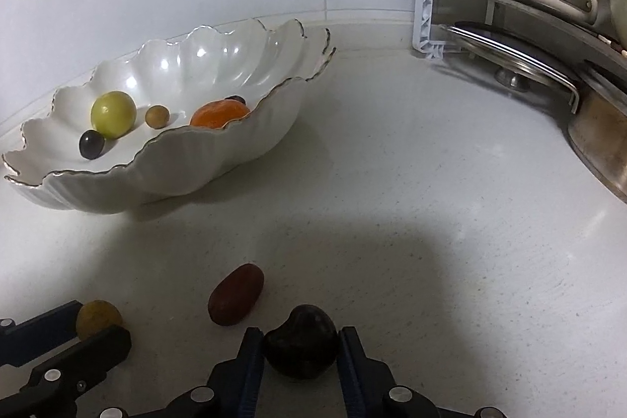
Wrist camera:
> Fingers open to 0.05 m. Is the dark wrinkled fruit at 305,345 too wide for them?
A. No B. Yes
A
> Taking the blueberry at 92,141 as the fixed target, in which direction, right or left, must the white scalloped bowl at 251,62 travel within the frame?
A. right B. left
B
> Could you work out how the dark wrinkled fruit at 305,345 must move to reach the white scalloped bowl at 251,62, in terms of the camera's left/right, up/down and forward/back?
A. left: 0.05 m, up: 0.23 m, forward: 0.16 m B. left: 0.05 m, down: 0.23 m, forward: 0.16 m C. right: 0.05 m, down: 0.23 m, forward: 0.16 m D. right: 0.05 m, up: 0.23 m, forward: 0.16 m
A
> Which vertical direction in the frame gets the blueberry over to the white scalloped bowl at 251,62?
A. down B. up
B
> Does moving the dark wrinkled fruit at 305,345 to where the blueberry is mean moving it farther from the camera or closer to the camera?
A. farther B. closer
A
